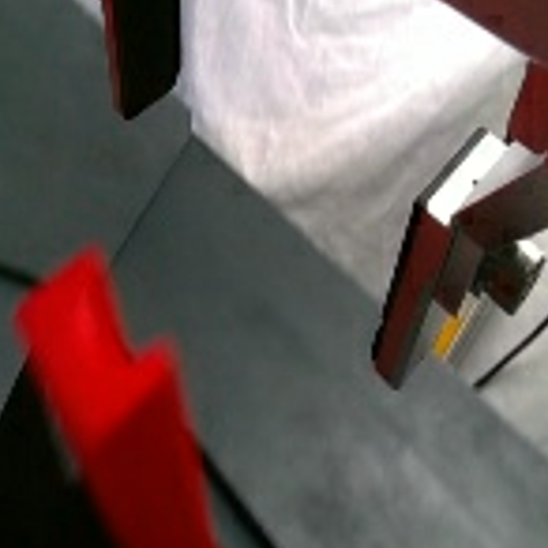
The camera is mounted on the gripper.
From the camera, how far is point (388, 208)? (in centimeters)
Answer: Roughly 62.8 cm.
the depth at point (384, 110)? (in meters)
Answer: Roughly 0.649 m.
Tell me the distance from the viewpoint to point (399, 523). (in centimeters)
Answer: Roughly 40.0 cm.
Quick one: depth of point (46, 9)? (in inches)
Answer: Roughly 19.1 in.
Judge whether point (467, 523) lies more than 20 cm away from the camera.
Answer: Yes.
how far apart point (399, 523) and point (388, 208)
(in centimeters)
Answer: Roughly 29.1 cm.
